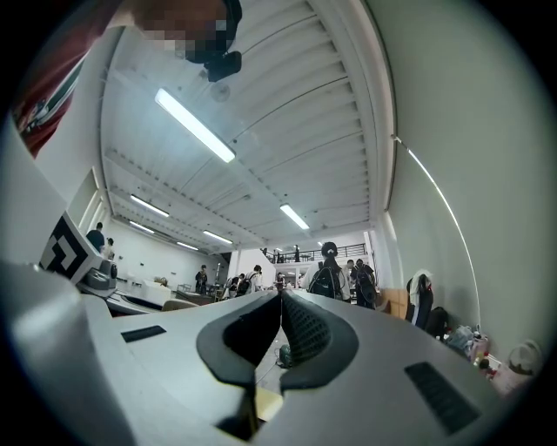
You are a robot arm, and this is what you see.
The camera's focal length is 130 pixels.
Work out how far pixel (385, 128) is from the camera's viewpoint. Looks like 1144 mm.
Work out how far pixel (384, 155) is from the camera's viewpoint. Looks like 1492 mm.
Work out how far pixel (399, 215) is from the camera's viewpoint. Looks like 1855 mm.
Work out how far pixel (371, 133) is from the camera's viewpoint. Looks like 1394 mm.
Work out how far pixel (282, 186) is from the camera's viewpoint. Looks like 2746 mm.
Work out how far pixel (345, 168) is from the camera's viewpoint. Looks like 2173 mm.
